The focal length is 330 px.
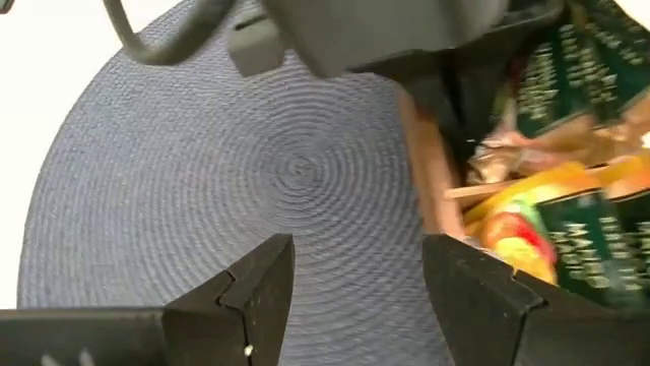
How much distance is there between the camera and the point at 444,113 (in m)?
0.150

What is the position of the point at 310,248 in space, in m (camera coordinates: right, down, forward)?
(-0.010, 0.038, 0.193)

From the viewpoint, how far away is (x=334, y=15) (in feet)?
0.258

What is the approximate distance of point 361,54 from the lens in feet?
0.284

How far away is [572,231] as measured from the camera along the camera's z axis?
0.361 ft

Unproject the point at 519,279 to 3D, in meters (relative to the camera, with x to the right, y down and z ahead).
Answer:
(0.040, 0.020, 0.067)

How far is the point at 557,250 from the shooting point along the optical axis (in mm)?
114

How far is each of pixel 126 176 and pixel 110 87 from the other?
0.086 m

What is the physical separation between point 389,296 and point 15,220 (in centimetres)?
27.1

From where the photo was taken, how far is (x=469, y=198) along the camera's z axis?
0.139 m

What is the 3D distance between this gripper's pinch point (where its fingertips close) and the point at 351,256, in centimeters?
8.2

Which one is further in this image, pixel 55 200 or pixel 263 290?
pixel 55 200

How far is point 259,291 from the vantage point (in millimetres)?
67

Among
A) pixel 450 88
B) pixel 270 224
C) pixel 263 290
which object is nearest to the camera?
pixel 263 290

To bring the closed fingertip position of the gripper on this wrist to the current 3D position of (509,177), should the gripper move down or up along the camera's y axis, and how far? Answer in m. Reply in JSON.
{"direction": "up", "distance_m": 0.021}

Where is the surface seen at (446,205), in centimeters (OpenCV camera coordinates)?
(5.1, 0.9, 14.0)

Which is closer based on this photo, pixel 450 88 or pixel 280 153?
pixel 450 88

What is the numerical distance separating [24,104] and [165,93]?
0.440 feet

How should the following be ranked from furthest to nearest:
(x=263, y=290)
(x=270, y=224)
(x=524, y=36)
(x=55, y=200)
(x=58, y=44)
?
(x=58, y=44)
(x=55, y=200)
(x=270, y=224)
(x=524, y=36)
(x=263, y=290)

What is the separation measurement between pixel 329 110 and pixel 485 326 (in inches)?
7.04

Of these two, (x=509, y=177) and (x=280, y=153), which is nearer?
(x=509, y=177)

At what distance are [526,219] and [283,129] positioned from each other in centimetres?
15.5

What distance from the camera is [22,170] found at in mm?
251

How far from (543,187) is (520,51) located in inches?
2.32

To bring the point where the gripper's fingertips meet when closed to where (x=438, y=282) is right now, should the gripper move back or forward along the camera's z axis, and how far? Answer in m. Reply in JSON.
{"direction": "back", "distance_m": 0.020}

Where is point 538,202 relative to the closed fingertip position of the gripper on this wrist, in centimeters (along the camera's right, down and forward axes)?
(6.8, -1.2, 1.1)

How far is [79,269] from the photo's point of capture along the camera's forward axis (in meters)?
0.212
